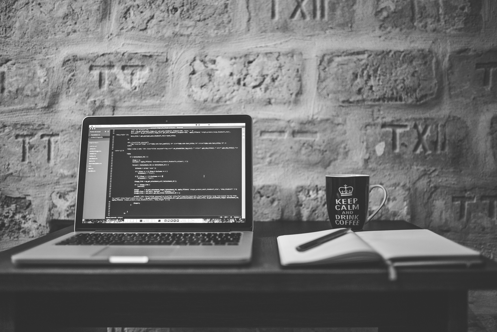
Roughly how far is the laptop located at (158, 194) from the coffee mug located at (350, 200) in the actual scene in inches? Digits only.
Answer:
12.4
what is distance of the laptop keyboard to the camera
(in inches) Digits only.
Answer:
21.5
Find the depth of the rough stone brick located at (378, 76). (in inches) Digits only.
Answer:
28.9
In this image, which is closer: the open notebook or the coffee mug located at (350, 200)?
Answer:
open notebook
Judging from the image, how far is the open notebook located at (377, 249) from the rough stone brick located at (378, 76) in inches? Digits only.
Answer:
15.1
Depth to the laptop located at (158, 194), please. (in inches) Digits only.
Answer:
25.2
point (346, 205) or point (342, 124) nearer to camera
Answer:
point (346, 205)
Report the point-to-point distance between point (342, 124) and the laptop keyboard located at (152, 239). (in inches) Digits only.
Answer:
16.4
